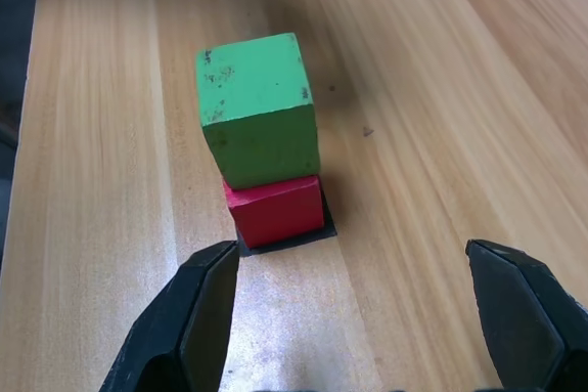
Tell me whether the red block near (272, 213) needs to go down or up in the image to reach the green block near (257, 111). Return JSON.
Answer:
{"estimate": "up"}
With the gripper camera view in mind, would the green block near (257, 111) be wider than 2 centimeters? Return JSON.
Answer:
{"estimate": true}
